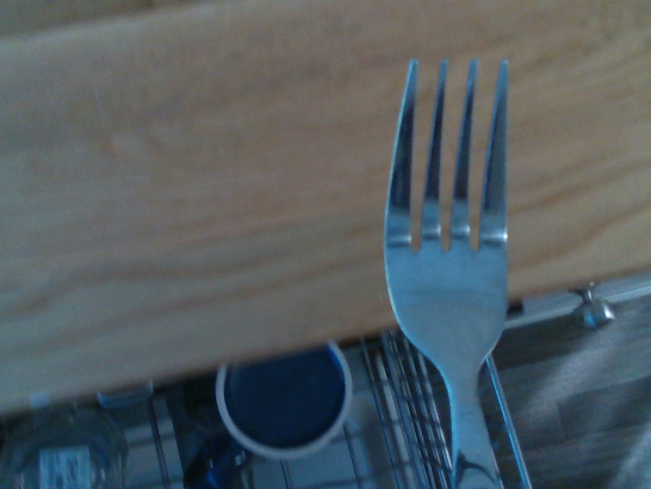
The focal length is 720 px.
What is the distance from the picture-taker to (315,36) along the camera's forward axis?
0.285m

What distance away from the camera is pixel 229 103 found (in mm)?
277

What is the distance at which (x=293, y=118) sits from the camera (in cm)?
27.7

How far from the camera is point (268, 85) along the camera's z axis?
0.917 ft

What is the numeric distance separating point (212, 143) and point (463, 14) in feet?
0.368

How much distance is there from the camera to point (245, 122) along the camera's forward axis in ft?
0.905

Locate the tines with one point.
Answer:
[434, 177]

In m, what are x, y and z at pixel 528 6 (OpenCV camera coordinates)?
(0.081, -0.095, 0.294)

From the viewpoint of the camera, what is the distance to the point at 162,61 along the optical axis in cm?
27.9

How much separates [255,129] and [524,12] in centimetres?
11.7

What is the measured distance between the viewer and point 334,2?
28.9cm

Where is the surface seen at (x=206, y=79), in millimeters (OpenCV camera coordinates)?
(-46, -64, 278)

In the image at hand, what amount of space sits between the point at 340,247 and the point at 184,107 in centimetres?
8.0

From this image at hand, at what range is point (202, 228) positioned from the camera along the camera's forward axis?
0.873 ft

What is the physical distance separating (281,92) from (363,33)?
4.0 centimetres
